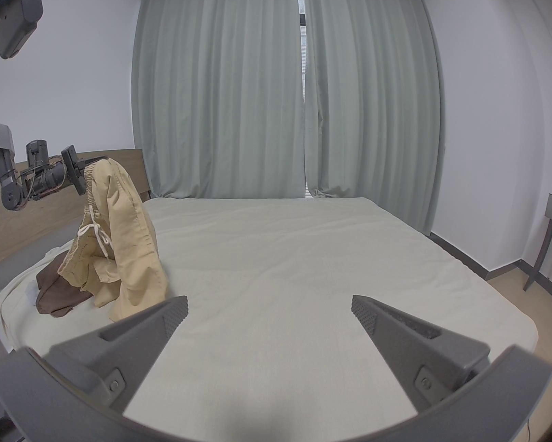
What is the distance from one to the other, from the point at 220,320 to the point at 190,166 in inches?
53.21

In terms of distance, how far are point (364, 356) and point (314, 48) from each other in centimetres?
174.8

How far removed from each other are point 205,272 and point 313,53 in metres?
1.605

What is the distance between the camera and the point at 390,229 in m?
0.852

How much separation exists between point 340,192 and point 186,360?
145.9 centimetres

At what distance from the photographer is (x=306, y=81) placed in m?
1.112

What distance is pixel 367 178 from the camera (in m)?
1.402

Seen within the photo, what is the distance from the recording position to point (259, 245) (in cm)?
72.8

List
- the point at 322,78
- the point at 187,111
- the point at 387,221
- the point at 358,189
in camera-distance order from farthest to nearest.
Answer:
the point at 358,189, the point at 187,111, the point at 322,78, the point at 387,221

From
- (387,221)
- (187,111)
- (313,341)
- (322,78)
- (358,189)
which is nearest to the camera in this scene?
(313,341)

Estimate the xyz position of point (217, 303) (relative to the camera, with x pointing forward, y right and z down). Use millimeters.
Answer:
(435, -153, 219)

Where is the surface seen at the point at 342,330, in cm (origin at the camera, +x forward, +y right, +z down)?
(35.1, 15.0, 24.5)

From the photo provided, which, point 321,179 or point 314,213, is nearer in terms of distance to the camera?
point 314,213

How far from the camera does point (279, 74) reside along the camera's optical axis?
3.593 ft

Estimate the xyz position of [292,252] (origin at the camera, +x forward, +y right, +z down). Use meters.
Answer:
(0.676, 0.062, 0.119)

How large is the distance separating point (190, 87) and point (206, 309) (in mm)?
1582

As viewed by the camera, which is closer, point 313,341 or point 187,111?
point 313,341

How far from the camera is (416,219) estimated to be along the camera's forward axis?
1.446m

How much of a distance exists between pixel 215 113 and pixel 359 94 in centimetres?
116.5

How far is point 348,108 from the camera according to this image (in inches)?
45.49

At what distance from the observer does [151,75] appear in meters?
1.023

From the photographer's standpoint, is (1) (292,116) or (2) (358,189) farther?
(2) (358,189)

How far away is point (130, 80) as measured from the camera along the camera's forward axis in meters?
1.002
